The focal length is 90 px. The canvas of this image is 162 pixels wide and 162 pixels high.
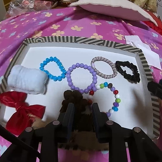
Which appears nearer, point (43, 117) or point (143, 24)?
point (43, 117)

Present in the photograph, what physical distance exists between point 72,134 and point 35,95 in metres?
0.11

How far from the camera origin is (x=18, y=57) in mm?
191

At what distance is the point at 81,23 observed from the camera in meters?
0.32

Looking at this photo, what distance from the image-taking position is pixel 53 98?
0.17 metres

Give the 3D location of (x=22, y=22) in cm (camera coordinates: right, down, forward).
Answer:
(-32.8, -32.1, 34.6)

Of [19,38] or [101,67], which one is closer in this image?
[101,67]

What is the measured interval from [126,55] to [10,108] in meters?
0.33

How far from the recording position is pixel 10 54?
21.9 centimetres

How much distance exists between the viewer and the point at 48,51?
227mm

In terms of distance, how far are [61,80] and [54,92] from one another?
0.098 feet

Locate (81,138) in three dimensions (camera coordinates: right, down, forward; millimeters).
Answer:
(0, 76, 103)

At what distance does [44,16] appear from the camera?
35.8 cm

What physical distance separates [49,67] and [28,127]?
0.16 m

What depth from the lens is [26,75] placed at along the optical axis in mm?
149

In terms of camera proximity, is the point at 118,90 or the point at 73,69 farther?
the point at 73,69

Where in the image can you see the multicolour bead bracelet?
[117,100]

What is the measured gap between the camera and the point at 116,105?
16.2cm
